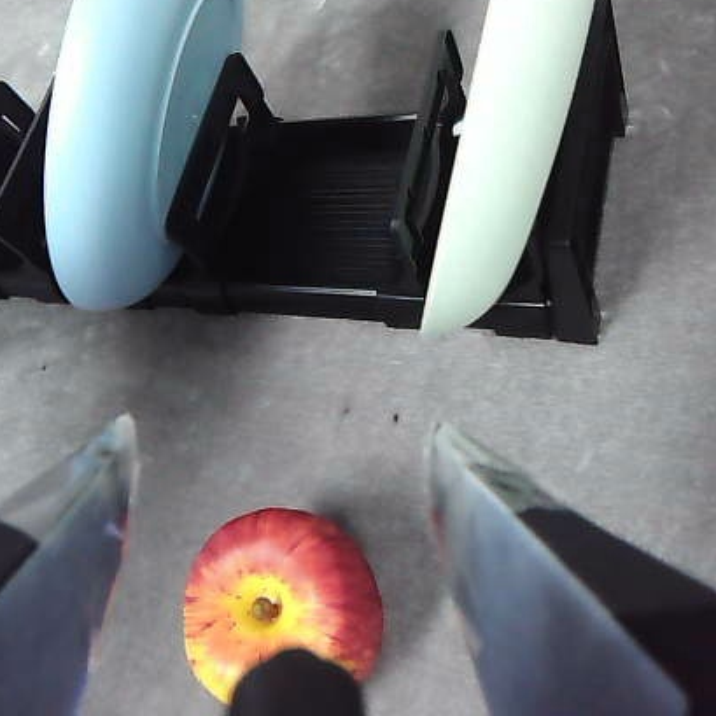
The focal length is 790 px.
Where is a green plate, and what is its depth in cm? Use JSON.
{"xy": [515, 104], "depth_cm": 20.5}
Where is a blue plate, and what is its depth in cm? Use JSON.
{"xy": [140, 86], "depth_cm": 28.8}
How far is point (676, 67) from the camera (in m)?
0.375
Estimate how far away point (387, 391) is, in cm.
36.0
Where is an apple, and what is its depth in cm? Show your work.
Pixel: (286, 594)
Edge pixels: (184, 616), (374, 584)
Apparent span = sqrt((374 - 184)**2 + (616 - 584)**2) = 193 px
Real span ~ 6.9 cm
Depth = focal length * real span / apparent span = 790 * 6.9 / 193 = 28.2 cm
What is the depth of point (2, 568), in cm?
8.3
